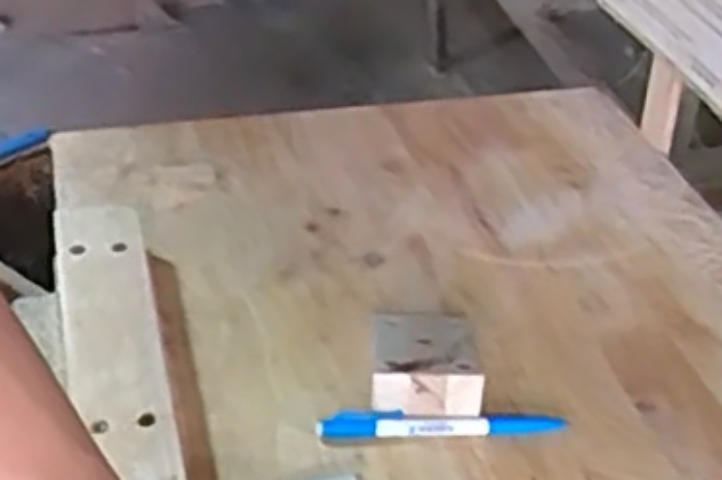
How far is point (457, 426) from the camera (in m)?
0.58
